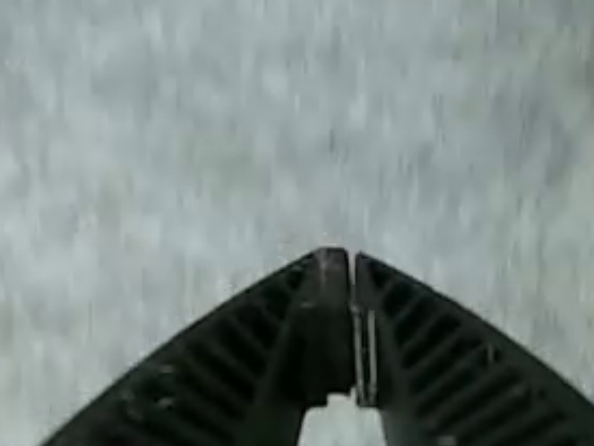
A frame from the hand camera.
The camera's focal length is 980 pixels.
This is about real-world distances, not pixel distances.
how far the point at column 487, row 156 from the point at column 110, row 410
Estimated: 11 centimeters.

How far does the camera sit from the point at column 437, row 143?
19 centimeters from the camera.

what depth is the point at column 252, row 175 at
It's roughly 19 centimeters from the lens.

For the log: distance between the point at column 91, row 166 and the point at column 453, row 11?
roughly 8 centimeters

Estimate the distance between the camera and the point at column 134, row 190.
Estimated at 20 centimeters.

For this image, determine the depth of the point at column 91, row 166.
20 centimeters, roughly.

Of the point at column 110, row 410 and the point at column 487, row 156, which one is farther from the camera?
Looks like the point at column 487, row 156.

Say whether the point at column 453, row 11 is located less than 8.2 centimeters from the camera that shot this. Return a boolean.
false

